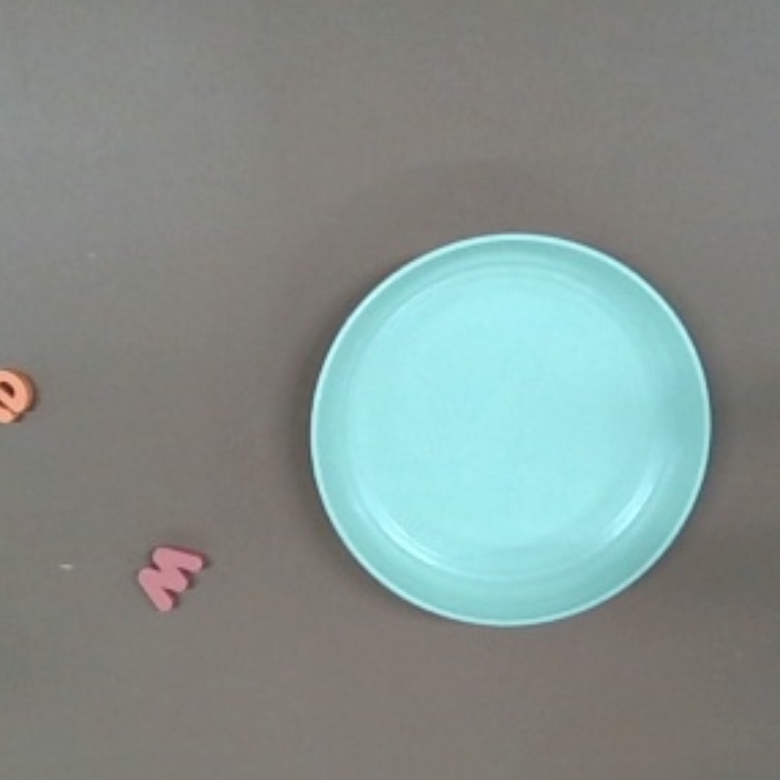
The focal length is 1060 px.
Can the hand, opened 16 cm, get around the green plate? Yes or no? no
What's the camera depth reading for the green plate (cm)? 54.3 cm, roughly.
